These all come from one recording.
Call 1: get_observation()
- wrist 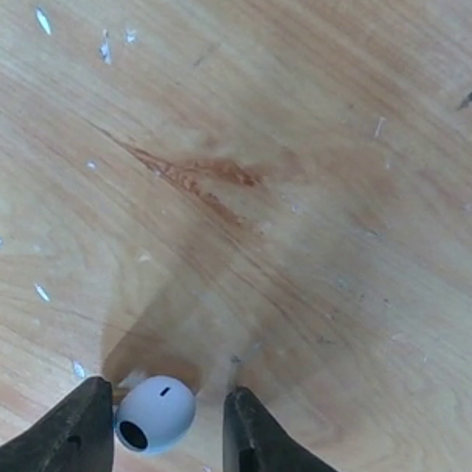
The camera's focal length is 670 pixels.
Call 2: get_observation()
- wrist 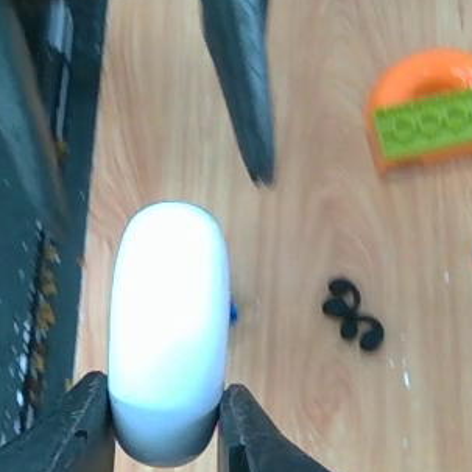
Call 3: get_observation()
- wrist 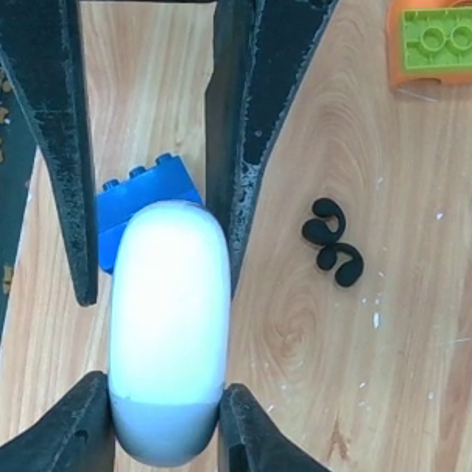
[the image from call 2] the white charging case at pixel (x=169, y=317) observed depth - 118 millimeters
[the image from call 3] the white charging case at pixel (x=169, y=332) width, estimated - 21 millimeters
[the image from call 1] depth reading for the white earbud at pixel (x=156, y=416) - 145 millimeters
